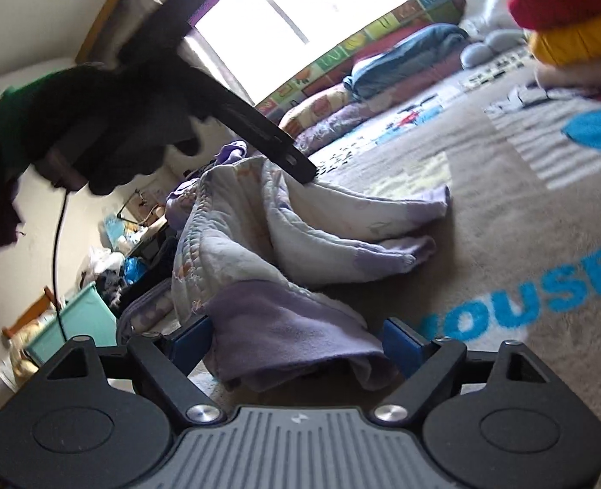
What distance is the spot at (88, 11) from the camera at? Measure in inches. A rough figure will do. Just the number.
61

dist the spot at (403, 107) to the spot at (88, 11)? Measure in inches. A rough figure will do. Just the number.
97

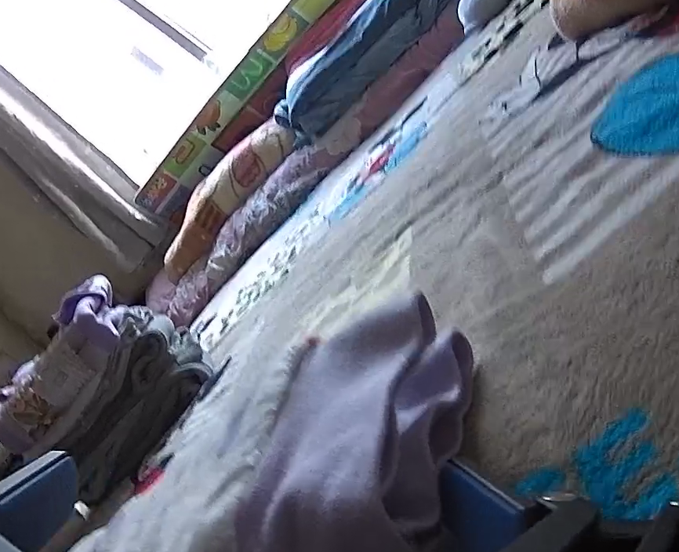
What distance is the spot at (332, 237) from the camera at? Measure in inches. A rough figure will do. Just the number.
26

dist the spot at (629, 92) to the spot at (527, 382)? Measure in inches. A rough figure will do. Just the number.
7

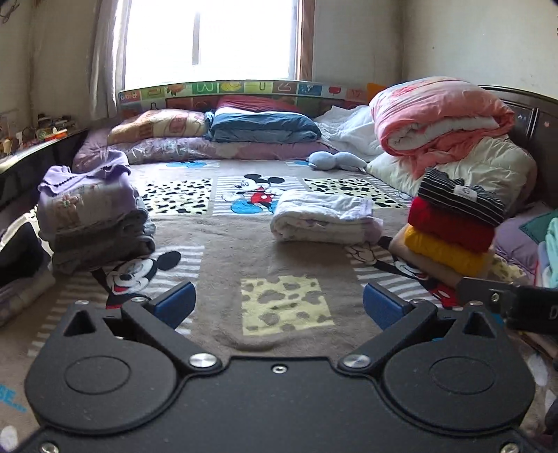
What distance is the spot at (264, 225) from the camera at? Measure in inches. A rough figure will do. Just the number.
25

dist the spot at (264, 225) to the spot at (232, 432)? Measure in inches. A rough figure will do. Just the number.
24

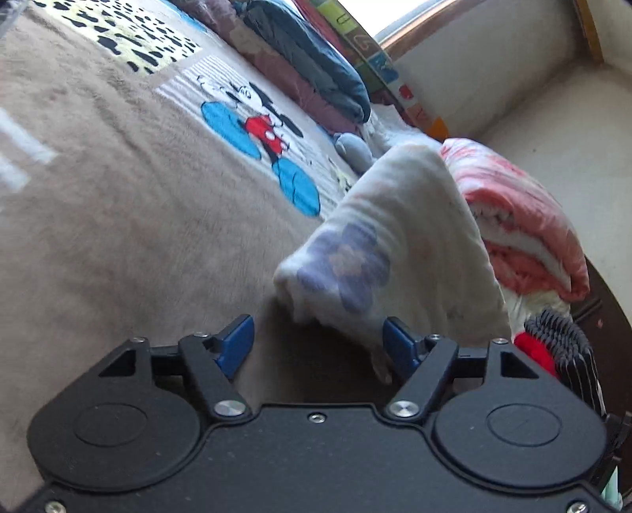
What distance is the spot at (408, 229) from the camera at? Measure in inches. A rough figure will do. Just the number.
7

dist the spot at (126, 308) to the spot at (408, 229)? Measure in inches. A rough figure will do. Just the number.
6

